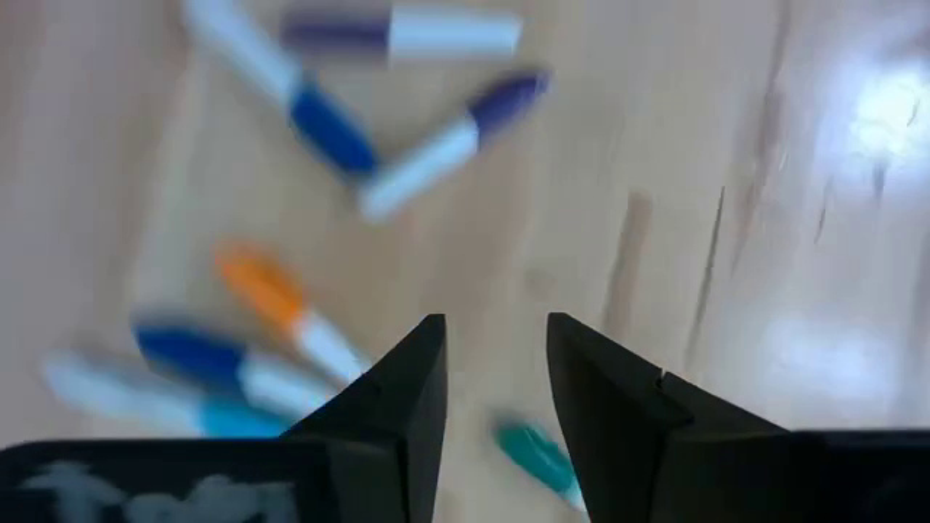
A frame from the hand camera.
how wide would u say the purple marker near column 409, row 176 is 0.6 inches.
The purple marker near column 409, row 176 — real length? 3.6 inches.
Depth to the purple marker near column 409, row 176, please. 6.9 inches.
